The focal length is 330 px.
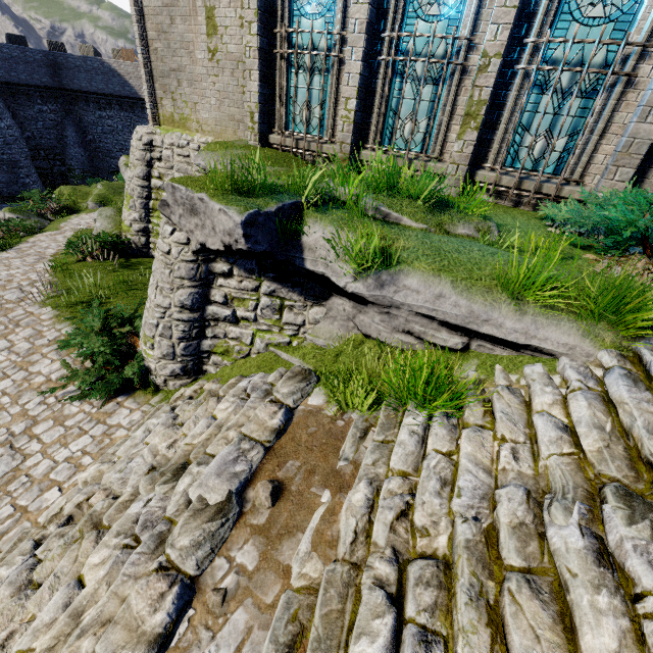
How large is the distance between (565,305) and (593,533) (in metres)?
2.64

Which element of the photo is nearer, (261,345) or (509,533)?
(509,533)

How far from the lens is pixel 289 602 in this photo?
2832 millimetres

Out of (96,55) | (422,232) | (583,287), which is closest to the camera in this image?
(583,287)

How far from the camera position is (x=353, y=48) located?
24.8 feet

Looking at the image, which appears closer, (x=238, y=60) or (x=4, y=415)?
(x=4, y=415)

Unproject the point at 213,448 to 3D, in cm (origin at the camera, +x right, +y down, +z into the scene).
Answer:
(-151, 164, 438)

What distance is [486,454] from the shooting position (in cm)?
344

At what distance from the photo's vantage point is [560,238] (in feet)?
19.7

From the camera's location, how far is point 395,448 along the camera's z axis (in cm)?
383

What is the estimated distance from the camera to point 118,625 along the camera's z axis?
2.71 m

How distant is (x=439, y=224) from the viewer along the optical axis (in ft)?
18.6

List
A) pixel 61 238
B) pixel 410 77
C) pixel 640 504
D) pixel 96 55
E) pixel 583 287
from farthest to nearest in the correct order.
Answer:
pixel 96 55
pixel 61 238
pixel 410 77
pixel 583 287
pixel 640 504

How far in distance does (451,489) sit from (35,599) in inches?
175

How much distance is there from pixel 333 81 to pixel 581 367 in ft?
28.2

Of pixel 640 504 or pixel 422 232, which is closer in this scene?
pixel 640 504

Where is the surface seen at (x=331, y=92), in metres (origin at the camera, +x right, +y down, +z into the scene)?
(0.12, -6.15, 8.58)

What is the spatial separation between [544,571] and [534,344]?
254cm

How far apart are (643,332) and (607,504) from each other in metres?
2.21

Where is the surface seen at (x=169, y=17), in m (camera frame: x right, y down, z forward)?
(-4.70, -9.25, 9.79)

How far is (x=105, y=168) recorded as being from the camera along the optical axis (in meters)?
33.6

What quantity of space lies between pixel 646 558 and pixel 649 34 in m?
8.27

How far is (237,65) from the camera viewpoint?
9461 millimetres
